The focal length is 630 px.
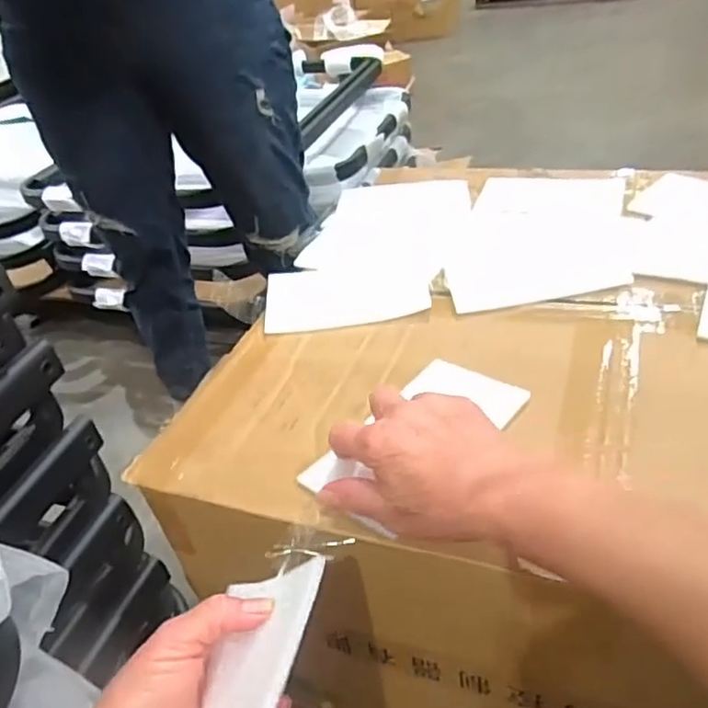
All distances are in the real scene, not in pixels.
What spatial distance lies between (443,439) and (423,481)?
0.03 metres

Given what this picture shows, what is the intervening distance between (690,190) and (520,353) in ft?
0.96

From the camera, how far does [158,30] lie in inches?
29.89

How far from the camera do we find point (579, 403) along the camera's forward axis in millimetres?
425

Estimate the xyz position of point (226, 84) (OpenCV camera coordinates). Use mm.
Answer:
(-166, -352, 822)

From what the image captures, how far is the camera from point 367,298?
0.56m

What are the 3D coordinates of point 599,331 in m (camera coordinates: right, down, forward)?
(0.187, -0.017, 0.482)

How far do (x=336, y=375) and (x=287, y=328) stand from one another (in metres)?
0.08

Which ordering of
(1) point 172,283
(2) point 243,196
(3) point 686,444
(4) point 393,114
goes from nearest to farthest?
1. (3) point 686,444
2. (2) point 243,196
3. (1) point 172,283
4. (4) point 393,114

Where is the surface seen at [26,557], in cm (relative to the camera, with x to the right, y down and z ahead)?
(-22.3, 13.9, 42.9)

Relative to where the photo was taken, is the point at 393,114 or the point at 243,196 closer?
the point at 243,196

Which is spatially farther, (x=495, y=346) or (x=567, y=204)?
(x=567, y=204)

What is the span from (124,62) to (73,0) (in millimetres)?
89

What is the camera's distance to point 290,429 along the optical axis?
44.7 cm

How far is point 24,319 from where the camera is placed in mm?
1742

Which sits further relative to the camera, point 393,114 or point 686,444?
point 393,114

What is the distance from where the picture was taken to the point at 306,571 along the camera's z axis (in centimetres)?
31.7

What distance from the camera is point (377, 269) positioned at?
1.953 feet

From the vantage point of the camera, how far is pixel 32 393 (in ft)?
1.72

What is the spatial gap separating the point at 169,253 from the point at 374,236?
488 millimetres

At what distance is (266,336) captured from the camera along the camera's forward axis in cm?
54.4

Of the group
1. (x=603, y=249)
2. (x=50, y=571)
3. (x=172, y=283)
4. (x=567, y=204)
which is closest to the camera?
(x=50, y=571)

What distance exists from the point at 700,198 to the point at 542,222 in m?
0.15
